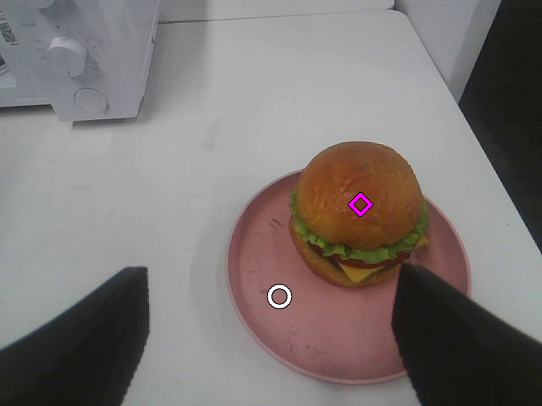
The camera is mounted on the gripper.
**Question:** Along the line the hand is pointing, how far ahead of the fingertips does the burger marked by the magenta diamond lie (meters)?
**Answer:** About 0.177 m

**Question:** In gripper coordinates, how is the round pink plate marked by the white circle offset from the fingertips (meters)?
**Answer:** Right by 0.012 m; down by 0.144 m; forward by 0.201 m

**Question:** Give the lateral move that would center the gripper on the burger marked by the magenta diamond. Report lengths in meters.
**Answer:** Right by 0.068 m

